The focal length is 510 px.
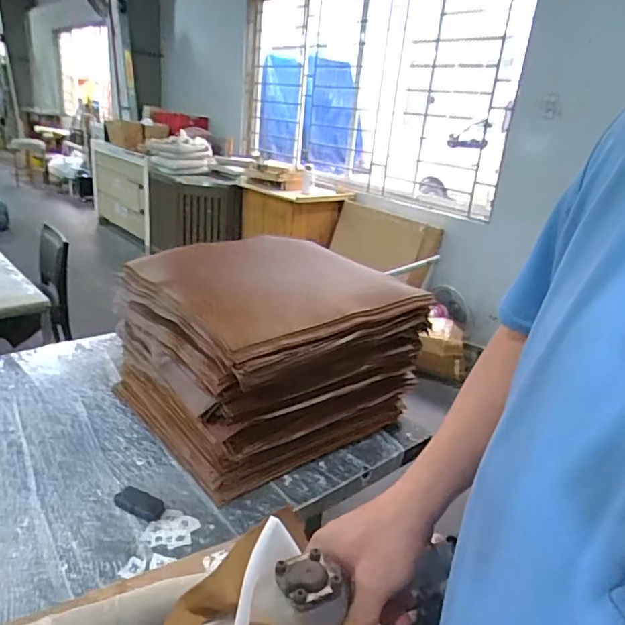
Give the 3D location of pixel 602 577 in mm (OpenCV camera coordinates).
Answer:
(115, 105, 200)

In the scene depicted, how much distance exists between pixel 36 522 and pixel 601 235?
113.9 centimetres

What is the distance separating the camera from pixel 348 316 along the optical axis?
1115mm

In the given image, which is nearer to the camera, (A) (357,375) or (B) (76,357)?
(A) (357,375)

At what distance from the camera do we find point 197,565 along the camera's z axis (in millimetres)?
621

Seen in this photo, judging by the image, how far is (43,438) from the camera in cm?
125.9

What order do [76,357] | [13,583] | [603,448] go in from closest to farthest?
[603,448]
[13,583]
[76,357]

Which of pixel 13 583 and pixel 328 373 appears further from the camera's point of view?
pixel 328 373

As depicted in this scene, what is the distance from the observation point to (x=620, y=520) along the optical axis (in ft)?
0.64

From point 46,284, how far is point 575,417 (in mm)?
2757

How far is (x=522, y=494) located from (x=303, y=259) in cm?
122.6

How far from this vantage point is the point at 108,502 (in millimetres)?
1092

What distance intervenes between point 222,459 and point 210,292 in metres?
0.38

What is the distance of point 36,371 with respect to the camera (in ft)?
5.10

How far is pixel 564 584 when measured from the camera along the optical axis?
8.54 inches

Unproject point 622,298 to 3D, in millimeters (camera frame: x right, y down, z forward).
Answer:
(140, -7, 228)

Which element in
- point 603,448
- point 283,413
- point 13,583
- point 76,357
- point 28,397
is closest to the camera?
point 603,448

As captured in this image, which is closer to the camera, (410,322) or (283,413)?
(283,413)

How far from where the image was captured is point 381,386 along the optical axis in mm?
1299

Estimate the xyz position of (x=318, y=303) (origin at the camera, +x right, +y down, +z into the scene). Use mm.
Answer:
(14, -22, 1231)

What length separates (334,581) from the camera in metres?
0.38

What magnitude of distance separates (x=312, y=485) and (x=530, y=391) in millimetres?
1009

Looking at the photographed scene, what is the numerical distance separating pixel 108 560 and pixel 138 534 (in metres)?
0.07
